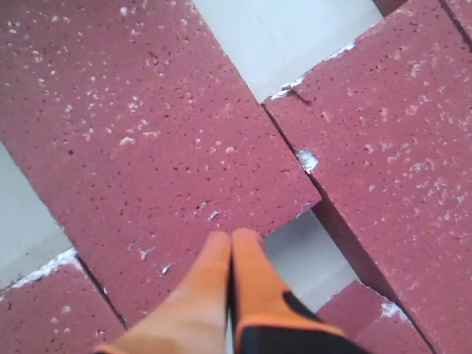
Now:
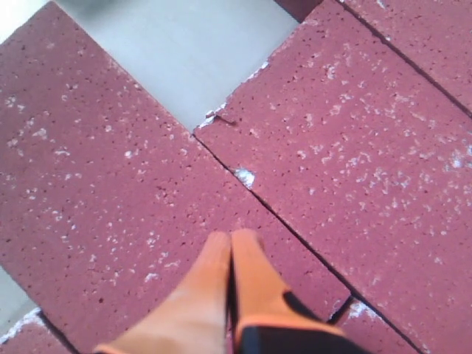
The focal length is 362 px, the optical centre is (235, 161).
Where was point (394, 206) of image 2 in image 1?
[447, 218]
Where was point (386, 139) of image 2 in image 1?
[454, 150]
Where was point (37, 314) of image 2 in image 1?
[76, 256]
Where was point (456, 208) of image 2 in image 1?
out of view
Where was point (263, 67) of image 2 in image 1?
[348, 48]
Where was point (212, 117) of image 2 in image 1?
[286, 90]
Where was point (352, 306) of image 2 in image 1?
[384, 306]
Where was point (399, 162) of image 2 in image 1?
[460, 176]
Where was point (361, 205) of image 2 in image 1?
[416, 211]
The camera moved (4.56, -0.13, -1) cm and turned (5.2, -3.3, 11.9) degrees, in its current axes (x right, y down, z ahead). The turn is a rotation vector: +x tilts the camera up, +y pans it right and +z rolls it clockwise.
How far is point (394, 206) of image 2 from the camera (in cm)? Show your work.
Match in image 1: (447, 218)
Lens distortion: small
With the camera's turn undone = (447, 218) rotated by (-5.2, 3.3, -11.9) degrees = (490, 205)
Shift in x = 490 - 394 = 96 px
Pixels from centre = 490 - 235 = 255 px
Depth = (focal length × move right - pixels from centre × move ahead) / shift = (362 × 4.56 - 255 × (-1)) / 96 = (1650.72 - (-255)) / 96 = 1905.72 / 96 = 19.9 cm
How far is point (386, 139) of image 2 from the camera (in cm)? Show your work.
Match in image 1: (454, 150)
Lens distortion: small
With the camera's turn undone = (454, 150) rotated by (-5.2, 3.3, -11.9) degrees = (478, 134)
Shift in x = 478 - 386 = 92 px
Pixels from centre = 478 - 235 = 243 px
Depth = (focal length × move right - pixels from centre × move ahead) / shift = (362 × 4.56 - 243 × (-1)) / 92 = (1650.72 - (-243)) / 92 = 1893.72 / 92 = 20.6 cm
